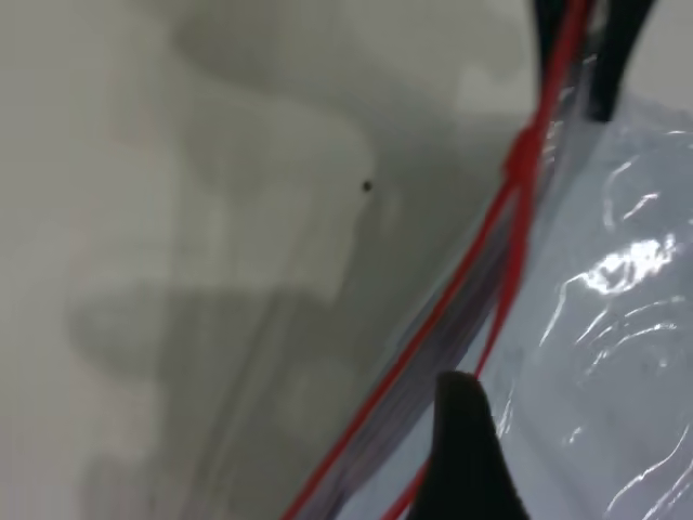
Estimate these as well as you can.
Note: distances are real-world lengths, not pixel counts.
Distance of point 107,41 relative to point 60,37?
About 1.7 cm.
What distance is point 48,140 from the camera at?
About 25.2 cm.
I'd like the distance from the camera to point 290,153.
About 26.8 cm.
What's the depth to point 60,37?
About 25.5 cm.
How far would I have to move to get from point 408,100 to point 200,228 in a straight line?
About 10.1 cm.
Compute the depth of point 408,100 in camera coordinates.
About 27.7 cm.
Judging from the image, how far is point 8,272 from point 290,153?
About 11.4 cm.
In this picture, how far from the camera is point 8,272?
About 24.5 cm.
